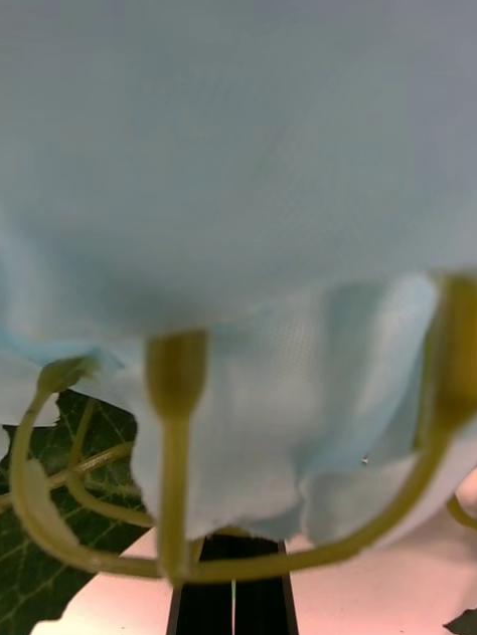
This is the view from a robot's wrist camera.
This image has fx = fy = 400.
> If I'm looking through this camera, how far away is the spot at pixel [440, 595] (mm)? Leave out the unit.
145
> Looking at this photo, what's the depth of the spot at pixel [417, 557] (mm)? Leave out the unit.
137
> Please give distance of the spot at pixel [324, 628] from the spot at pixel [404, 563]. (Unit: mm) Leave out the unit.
44
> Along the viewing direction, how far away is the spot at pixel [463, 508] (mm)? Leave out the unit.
129
